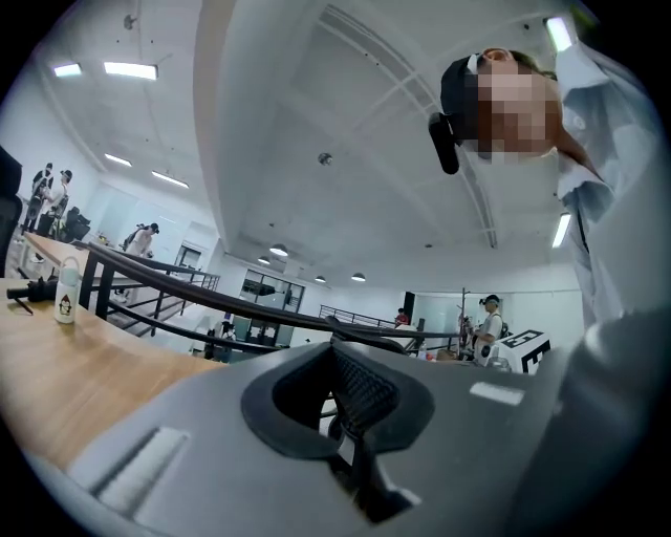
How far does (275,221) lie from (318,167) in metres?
3.013

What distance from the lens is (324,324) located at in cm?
98.0

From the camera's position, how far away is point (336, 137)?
2180mm

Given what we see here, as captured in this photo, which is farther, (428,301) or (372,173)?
(428,301)

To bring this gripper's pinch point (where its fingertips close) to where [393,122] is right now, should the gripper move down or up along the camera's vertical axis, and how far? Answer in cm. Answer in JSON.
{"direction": "up", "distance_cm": 205.3}

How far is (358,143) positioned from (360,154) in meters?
0.223

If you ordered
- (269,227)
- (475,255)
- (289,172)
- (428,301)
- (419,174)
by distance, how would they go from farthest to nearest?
(269,227)
(428,301)
(475,255)
(289,172)
(419,174)

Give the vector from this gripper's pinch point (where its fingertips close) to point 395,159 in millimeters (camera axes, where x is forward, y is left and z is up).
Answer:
(2197, -1095, 1818)

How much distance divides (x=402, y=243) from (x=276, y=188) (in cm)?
402.8

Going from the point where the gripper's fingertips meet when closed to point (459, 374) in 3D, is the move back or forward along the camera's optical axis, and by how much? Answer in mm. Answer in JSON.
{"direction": "back", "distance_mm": 64}

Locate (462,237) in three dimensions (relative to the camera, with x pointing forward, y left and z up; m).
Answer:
(3.589, -3.622, 0.712)

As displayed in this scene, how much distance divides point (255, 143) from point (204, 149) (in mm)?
1351

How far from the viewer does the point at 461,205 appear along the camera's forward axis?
8.682ft

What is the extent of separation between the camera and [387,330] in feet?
4.345

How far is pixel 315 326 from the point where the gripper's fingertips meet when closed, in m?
0.916

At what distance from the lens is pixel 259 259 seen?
245.11 inches

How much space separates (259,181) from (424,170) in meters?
3.639

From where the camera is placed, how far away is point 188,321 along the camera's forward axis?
2.235 m

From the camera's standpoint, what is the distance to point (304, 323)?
2.990 feet

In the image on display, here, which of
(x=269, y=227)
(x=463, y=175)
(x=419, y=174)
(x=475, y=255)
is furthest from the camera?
(x=269, y=227)

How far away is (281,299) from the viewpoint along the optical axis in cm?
644.9

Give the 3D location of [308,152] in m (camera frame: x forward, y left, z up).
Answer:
(2.555, 0.408, 2.043)

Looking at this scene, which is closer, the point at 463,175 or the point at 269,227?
the point at 463,175

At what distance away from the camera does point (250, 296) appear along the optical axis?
19.867 feet

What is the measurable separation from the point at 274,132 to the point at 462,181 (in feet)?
11.333

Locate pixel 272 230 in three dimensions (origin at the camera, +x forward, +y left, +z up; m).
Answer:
(5.920, 2.305, 1.302)

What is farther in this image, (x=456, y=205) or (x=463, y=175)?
(x=456, y=205)
